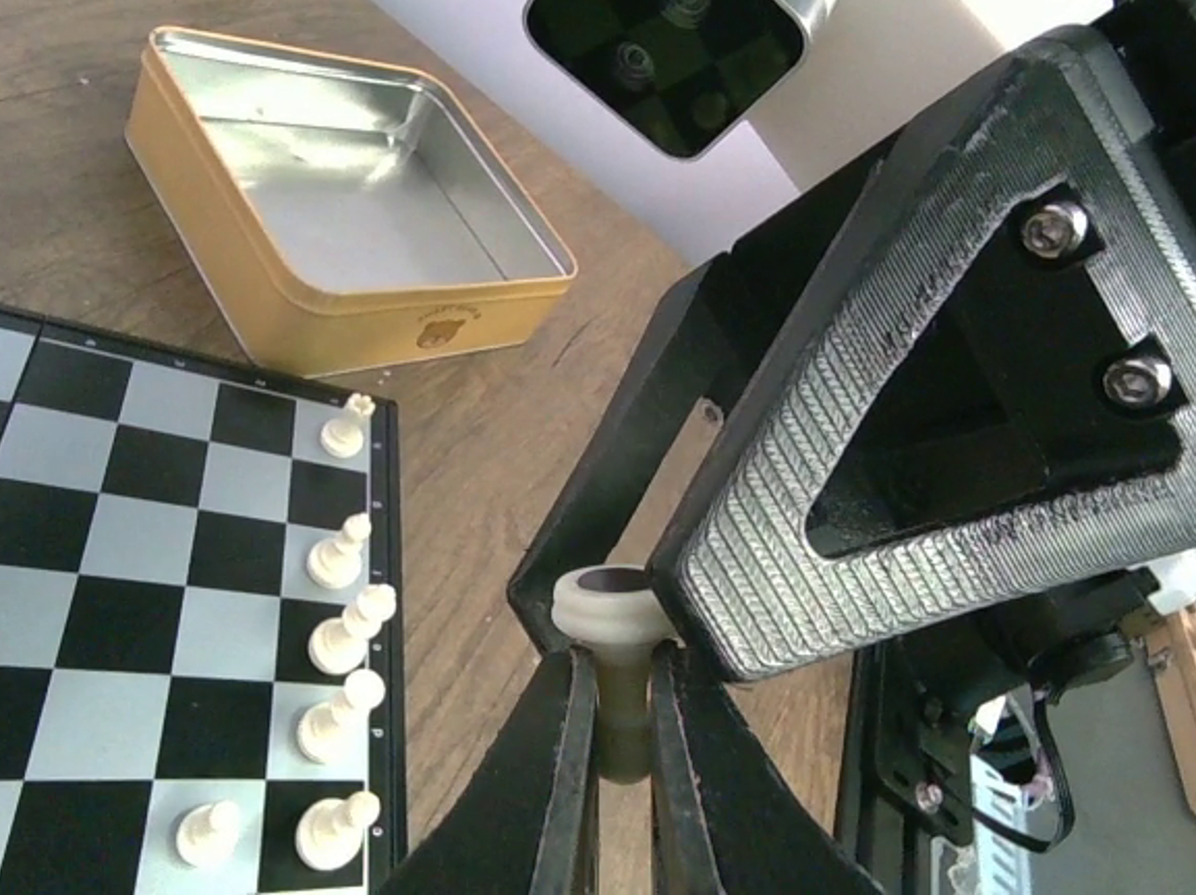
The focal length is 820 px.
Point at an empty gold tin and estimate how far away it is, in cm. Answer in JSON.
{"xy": [345, 212], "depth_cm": 47.3}
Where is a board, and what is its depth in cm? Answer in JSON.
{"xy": [137, 587], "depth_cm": 26.6}
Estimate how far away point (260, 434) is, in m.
0.330
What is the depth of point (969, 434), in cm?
12.1
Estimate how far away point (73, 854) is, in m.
0.215
